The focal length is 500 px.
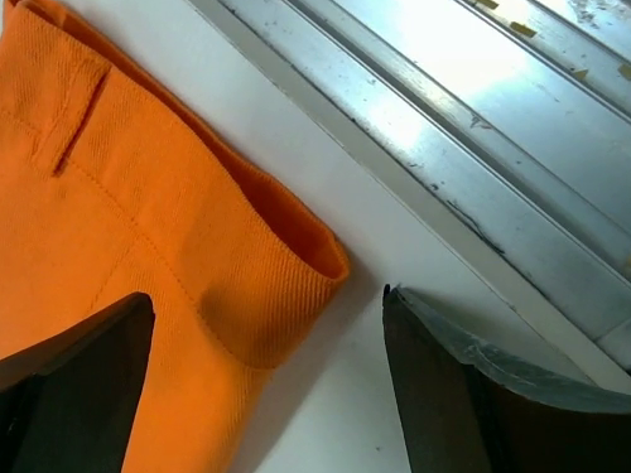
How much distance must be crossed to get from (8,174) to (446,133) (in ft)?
0.651

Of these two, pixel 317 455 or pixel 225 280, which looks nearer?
pixel 225 280

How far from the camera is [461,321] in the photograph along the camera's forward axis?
0.473 ft

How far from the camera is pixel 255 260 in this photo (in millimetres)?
158

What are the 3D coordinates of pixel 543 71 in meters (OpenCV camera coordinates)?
(0.057, -0.041, 0.127)

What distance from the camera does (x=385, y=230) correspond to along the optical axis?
15.2 centimetres

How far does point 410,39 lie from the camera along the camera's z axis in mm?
142

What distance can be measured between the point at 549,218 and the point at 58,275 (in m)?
0.207

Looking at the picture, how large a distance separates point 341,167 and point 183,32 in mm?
83

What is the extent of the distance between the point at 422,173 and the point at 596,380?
0.070 metres

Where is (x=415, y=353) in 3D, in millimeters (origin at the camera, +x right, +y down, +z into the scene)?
(23, 27, 115)

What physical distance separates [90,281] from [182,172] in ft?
0.259

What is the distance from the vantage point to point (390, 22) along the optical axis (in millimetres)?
145

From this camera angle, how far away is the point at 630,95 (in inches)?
4.71

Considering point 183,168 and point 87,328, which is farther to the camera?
point 183,168

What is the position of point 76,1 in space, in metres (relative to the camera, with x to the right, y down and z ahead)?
(-0.108, -0.107, 0.218)

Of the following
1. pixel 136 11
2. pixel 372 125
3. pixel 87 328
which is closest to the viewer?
pixel 87 328

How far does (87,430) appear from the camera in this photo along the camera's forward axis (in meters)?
0.098

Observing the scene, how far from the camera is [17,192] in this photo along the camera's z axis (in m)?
0.225

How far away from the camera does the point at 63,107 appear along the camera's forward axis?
19.8 centimetres

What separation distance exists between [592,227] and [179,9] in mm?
153

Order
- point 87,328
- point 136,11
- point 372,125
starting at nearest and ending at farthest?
point 87,328 → point 372,125 → point 136,11

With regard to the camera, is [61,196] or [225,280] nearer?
[225,280]
